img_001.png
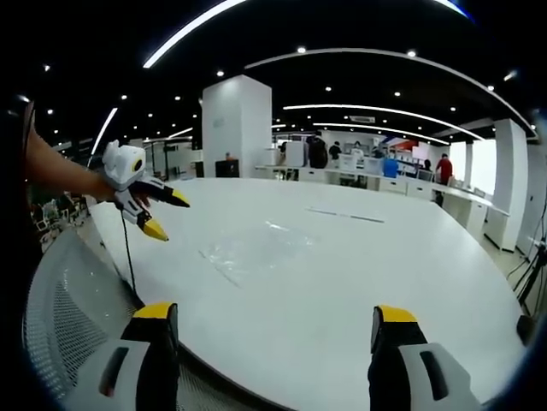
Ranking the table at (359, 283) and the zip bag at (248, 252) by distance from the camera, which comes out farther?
the zip bag

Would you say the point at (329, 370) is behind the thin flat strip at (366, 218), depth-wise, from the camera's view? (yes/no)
no

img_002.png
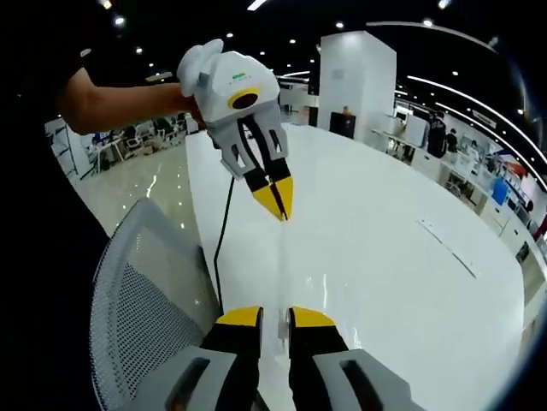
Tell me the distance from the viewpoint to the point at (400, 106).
336.1 centimeters

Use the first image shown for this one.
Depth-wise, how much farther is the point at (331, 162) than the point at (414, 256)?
219.3 centimeters

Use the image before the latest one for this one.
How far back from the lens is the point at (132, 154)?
22.2 centimeters

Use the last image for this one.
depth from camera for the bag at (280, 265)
32.6 centimeters

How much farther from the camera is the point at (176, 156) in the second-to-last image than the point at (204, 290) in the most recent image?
441.4 centimeters

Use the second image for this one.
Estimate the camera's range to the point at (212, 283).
30.5 centimeters

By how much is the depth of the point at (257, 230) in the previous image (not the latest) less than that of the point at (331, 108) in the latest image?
198.2 centimeters

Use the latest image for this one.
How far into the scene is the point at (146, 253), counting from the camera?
23.0 centimeters

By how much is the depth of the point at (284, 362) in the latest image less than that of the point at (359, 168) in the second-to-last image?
211.7 centimeters

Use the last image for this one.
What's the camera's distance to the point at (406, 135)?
170.6 centimeters

